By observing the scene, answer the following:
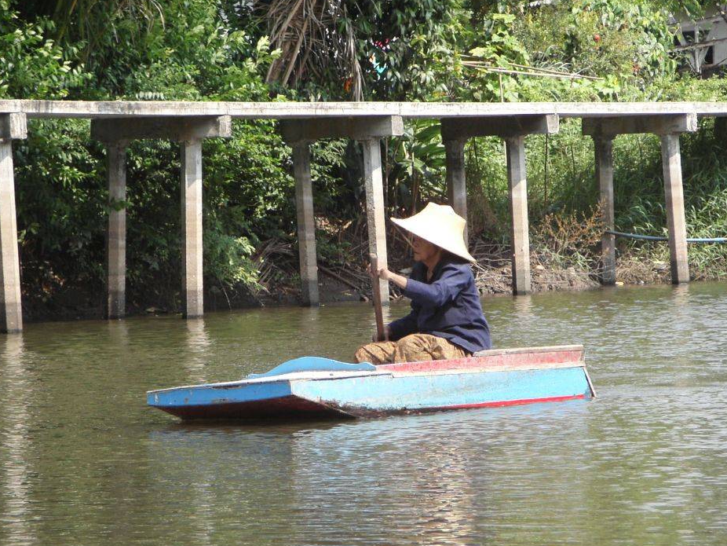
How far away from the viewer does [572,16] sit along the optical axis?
48.9 meters

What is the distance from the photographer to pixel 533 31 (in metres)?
49.1

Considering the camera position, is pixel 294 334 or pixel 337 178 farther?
pixel 337 178

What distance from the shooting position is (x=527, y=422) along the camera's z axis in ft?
55.2

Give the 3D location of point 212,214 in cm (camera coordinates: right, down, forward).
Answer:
(-202, -77, 3665)

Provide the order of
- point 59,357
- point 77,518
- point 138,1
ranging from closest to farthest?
point 77,518
point 59,357
point 138,1

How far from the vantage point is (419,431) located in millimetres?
16283

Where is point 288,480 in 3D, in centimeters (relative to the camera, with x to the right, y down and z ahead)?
(-37, 103, 1370)

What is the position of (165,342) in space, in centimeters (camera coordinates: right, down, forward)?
(-198, 70, 2750)

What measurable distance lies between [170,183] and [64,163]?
3.07 meters

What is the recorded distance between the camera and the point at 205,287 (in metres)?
37.2

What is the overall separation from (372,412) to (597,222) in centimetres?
2440

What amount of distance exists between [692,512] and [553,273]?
2801 centimetres

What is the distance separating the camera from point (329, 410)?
16.8m

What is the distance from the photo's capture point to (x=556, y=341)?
25239 millimetres

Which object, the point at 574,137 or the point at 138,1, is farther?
the point at 574,137

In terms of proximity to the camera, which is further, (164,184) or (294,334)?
(164,184)

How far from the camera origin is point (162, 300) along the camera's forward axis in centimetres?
3678

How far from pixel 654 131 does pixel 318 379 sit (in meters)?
23.2

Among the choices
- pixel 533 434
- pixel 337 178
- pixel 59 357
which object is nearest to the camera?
pixel 533 434

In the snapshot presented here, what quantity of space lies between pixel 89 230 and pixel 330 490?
72.9 feet

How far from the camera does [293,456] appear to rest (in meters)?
15.0

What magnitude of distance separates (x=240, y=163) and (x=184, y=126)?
527 cm
